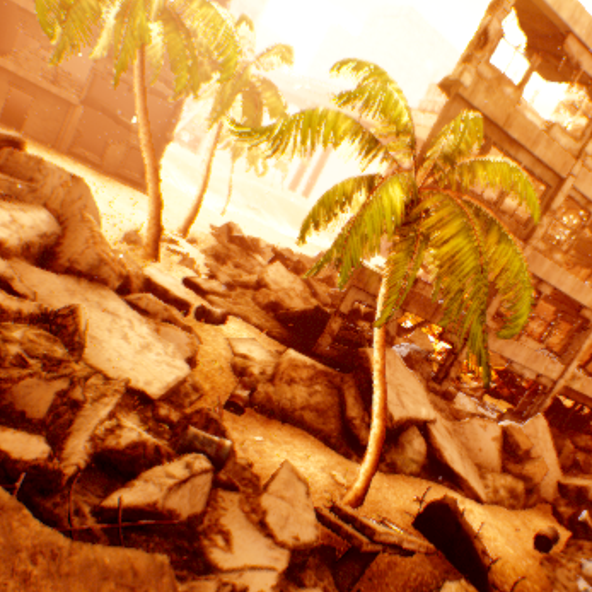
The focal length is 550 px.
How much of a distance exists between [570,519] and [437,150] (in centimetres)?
1261

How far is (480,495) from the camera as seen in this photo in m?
14.2

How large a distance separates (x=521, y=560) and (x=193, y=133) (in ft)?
252

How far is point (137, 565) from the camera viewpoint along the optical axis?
6307 mm

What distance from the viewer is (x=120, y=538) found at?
7.32m

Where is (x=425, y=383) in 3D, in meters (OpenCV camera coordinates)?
(4.40, 2.95, 17.71)

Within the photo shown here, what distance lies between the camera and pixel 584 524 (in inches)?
540

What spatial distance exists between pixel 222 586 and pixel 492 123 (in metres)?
13.9

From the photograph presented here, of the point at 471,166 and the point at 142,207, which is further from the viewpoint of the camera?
the point at 142,207

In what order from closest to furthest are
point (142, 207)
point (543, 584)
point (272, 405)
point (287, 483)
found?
point (287, 483) → point (543, 584) → point (272, 405) → point (142, 207)

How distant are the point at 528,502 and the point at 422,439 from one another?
492 cm

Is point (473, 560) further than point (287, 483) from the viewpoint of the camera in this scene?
Yes

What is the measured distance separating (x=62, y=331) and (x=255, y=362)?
608cm

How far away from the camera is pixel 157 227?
68.5 feet

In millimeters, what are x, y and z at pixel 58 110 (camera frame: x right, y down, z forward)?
(-12603, -9977, 34020)

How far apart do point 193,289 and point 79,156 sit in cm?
1927

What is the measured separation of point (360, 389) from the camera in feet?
50.3

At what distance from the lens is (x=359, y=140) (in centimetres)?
1096

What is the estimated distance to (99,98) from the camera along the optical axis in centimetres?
4269

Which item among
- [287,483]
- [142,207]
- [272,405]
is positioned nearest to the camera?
[287,483]

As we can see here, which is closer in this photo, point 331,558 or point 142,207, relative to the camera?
point 331,558

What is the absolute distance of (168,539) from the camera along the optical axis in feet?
26.2

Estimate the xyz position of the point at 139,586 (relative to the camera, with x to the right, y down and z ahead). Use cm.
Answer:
(-171, 325, 617)
